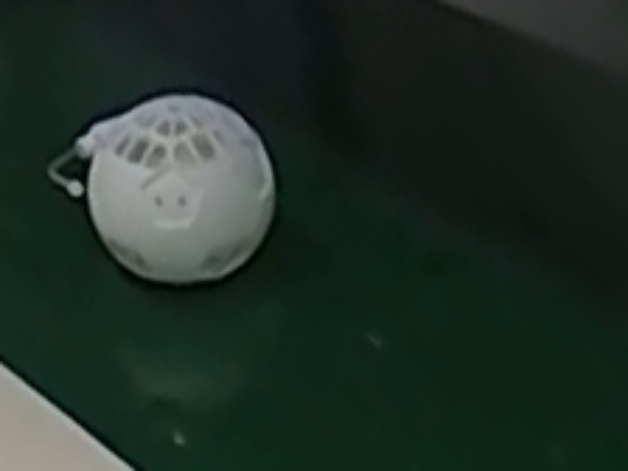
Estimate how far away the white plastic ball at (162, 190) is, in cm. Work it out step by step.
Endpoints: (114, 115), (237, 270)
Actual size ≈ 6.9 cm
Size in the image = √((237 − 114)² + (270 − 115)²) = 198 px
Focal length ≈ 1670 px
Distance = focal length × actual size ÷ size in the image = 1670 × 6.9 ÷ 198 = 58.2 cm
